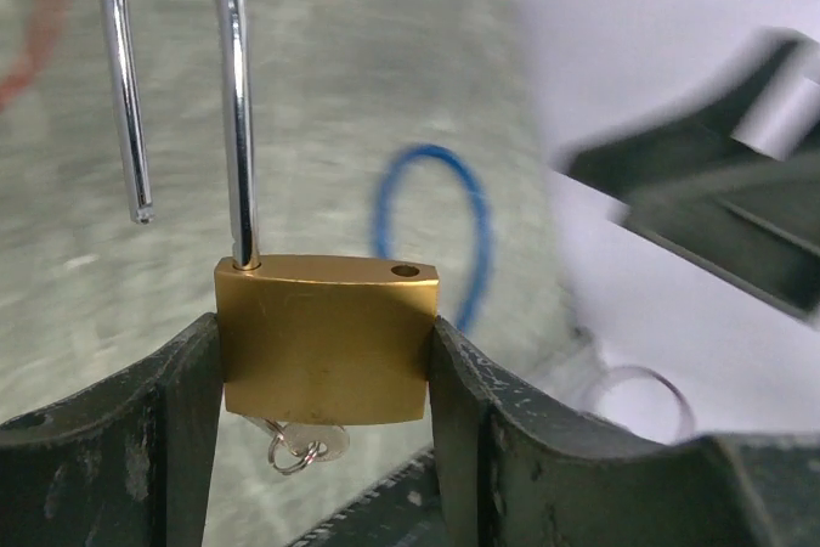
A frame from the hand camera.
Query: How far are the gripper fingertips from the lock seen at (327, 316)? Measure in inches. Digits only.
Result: 0.8
